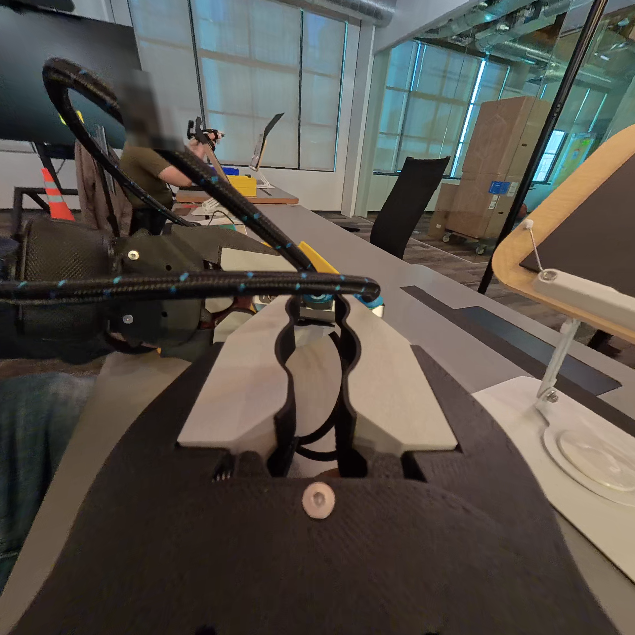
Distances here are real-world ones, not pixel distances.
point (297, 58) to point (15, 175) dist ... 424.8 centimeters.
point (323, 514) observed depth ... 5.1 centimeters.
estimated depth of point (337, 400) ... 33.5 centimeters.
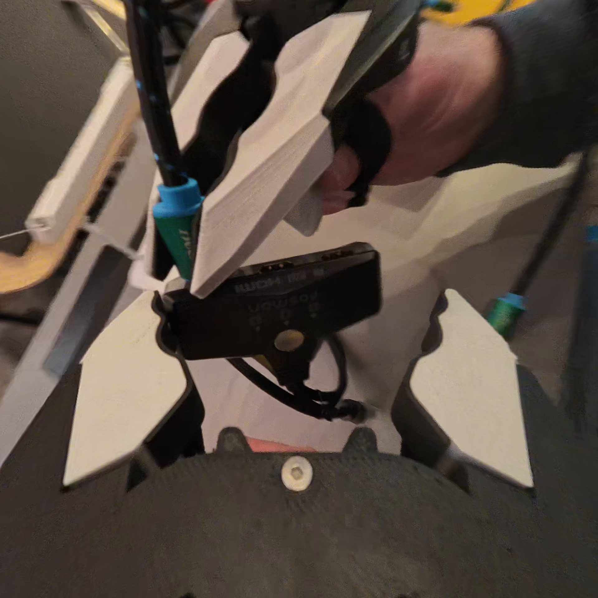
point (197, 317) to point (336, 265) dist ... 5.7 centimeters.
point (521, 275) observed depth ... 23.9 centimeters.
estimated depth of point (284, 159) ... 7.2 centimeters.
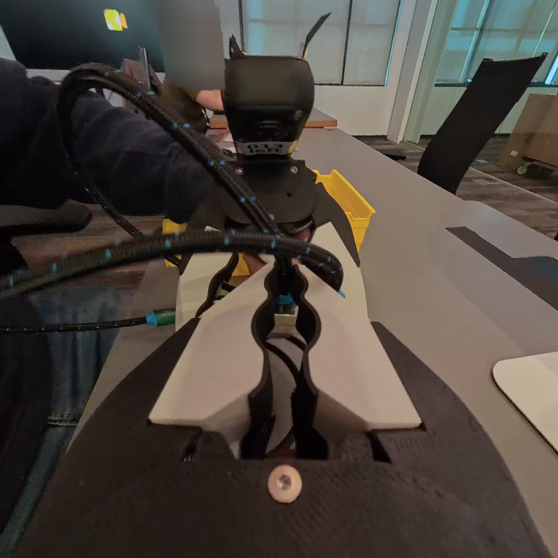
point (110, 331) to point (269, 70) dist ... 36.7 centimeters.
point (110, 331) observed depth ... 37.3 centimeters.
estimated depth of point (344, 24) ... 419.8 centimeters.
